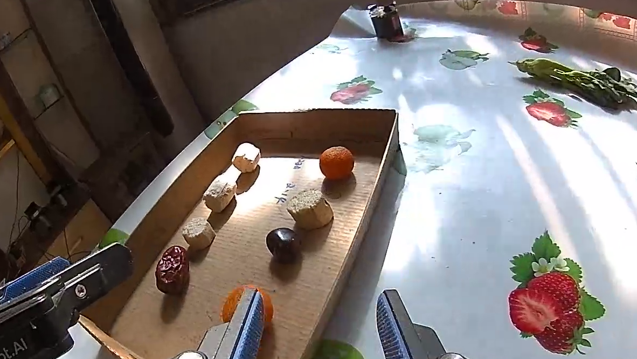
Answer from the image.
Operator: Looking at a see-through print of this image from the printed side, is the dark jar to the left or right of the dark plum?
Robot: right
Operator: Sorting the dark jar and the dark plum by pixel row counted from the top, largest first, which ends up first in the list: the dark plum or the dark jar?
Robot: the dark plum
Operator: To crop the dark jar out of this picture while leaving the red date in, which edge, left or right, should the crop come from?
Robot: right
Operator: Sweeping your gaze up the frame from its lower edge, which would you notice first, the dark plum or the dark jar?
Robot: the dark plum
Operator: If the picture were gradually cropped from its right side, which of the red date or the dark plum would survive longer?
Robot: the red date
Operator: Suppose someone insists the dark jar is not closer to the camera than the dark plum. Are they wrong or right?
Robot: right
